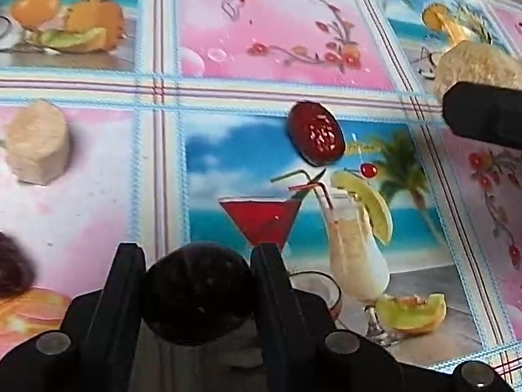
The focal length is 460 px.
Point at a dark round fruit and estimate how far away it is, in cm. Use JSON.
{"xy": [195, 295], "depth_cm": 10.4}
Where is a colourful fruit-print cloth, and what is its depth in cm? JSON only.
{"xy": [279, 24], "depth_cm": 26.2}
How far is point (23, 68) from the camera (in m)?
0.212
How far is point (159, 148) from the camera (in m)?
0.196
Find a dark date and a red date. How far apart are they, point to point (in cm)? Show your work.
Dark date: pixel (1, 265), depth: about 13.9 cm
Red date: pixel (316, 133), depth: about 19.5 cm
Difference across the image: about 12.6 cm
Depth difference = 19.5 - 13.9 = 5.6 cm
Total distance = sqrt(difference across the image^2 + depth difference^2) = sqrt(12.6^2 + 5.6^2) = 13.8 cm
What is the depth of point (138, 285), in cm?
10.6
